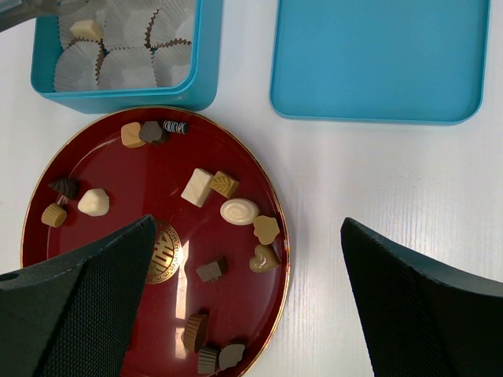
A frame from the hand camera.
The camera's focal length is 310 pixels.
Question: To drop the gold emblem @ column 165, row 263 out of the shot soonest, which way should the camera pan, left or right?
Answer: right

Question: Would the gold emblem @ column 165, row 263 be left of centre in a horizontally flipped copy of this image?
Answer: no

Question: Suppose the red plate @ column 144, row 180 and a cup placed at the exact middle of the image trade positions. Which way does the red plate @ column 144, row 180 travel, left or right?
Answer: right

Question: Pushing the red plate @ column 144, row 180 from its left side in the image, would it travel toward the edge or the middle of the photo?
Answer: the middle

